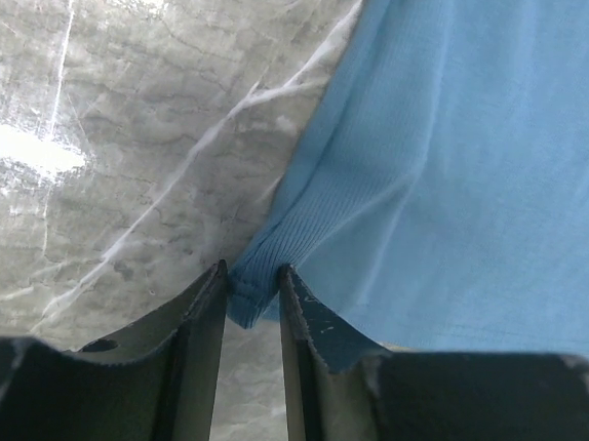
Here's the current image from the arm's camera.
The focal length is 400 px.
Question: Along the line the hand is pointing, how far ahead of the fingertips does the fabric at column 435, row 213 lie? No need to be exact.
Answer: 3cm.

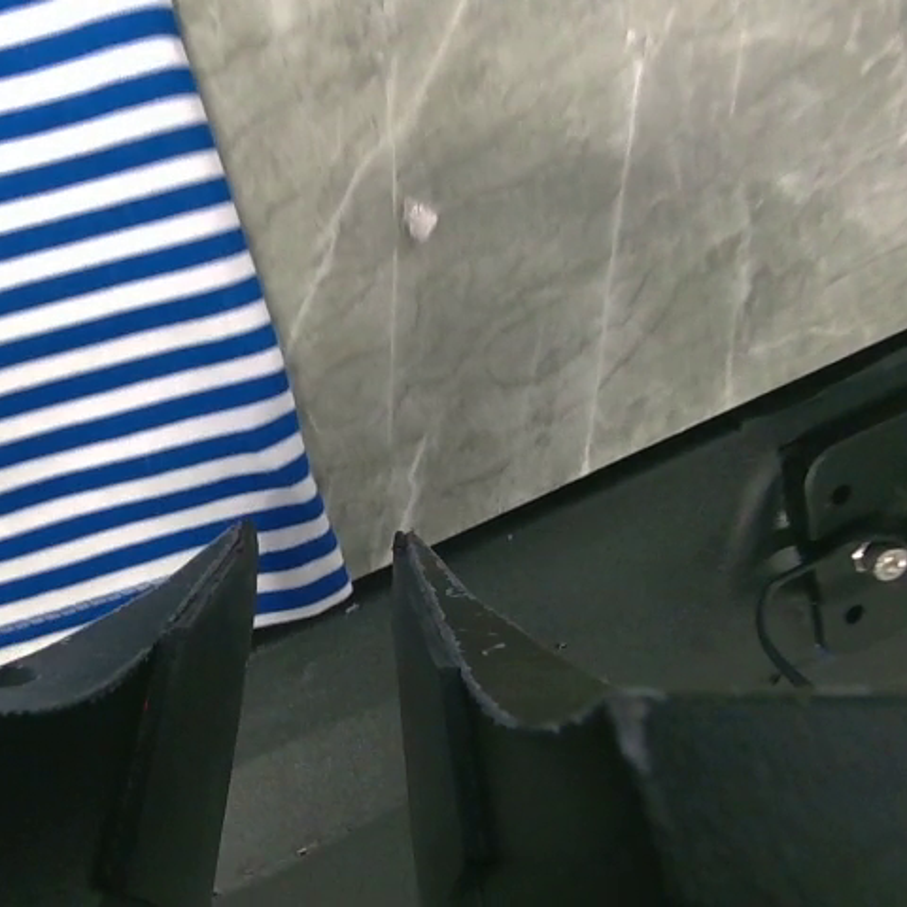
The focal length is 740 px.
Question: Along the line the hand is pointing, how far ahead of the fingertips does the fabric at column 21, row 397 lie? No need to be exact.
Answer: 2cm.

